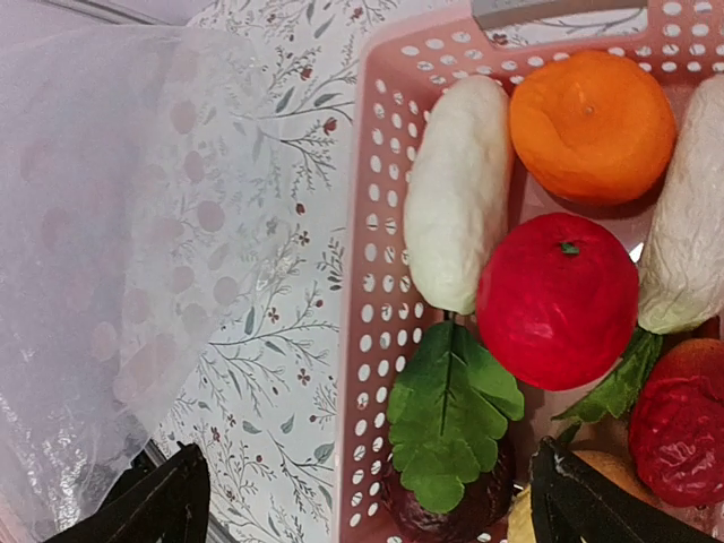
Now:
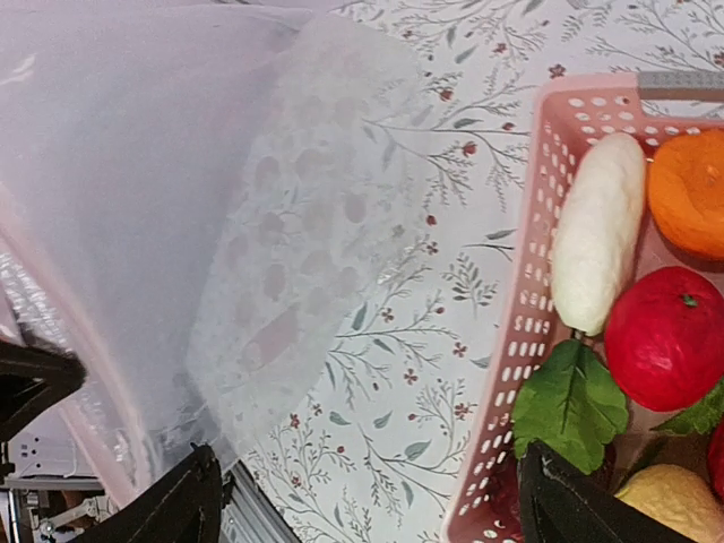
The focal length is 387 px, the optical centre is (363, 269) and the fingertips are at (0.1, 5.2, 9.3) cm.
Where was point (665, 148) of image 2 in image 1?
[526, 83]
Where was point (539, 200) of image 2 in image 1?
[374, 169]
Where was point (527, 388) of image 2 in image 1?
[400, 384]
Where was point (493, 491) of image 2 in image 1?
[386, 497]
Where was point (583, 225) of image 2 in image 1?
[428, 188]
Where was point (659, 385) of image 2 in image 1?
[542, 358]
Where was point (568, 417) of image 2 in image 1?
[447, 414]
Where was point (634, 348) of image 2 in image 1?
[503, 318]
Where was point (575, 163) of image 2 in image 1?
[428, 120]
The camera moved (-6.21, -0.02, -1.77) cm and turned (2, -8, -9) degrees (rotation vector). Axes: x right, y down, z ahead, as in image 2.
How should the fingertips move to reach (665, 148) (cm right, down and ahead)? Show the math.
Same point in image 1: (526, 83)
Lens distortion: too large to triangulate
Depth ≈ 16.9 cm
Right of the camera ≈ 17.5 cm
Down from the camera ≈ -7.0 cm
From the fingertips = (right, down, depth) - fingertips = (17.5, -7.0, 16.9) - (0.1, 5.2, 9.3) = (17.4, -12.2, 7.6) cm
If I closed now, would that point be between the fingertips? no
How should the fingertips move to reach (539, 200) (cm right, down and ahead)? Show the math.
Same point in image 1: (374, 169)
Lens distortion: too large to triangulate
Depth ≈ 20.3 cm
Right of the camera ≈ 10.0 cm
Down from the camera ≈ -3.9 cm
From the fingertips = (right, down, depth) - fingertips = (10.0, -3.9, 20.3) - (0.1, 5.2, 9.3) = (9.9, -9.1, 11.0) cm
If I closed now, would that point be between the fingertips? no
